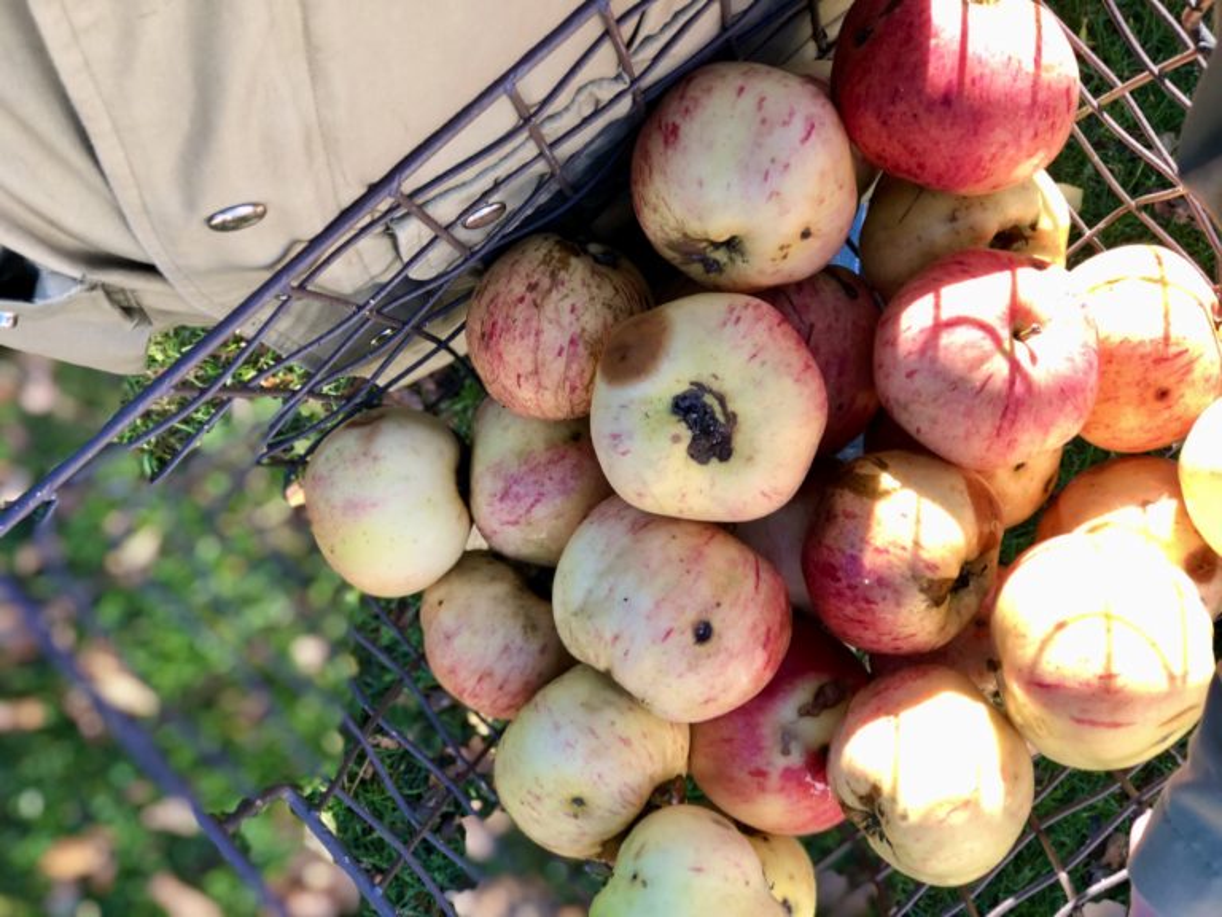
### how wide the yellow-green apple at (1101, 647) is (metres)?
0.072 metres

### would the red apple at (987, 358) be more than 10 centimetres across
no

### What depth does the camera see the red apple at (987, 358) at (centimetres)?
57.2 centimetres

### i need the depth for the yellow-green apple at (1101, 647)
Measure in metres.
0.554 metres

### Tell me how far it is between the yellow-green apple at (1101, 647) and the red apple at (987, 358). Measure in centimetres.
9.4 centimetres

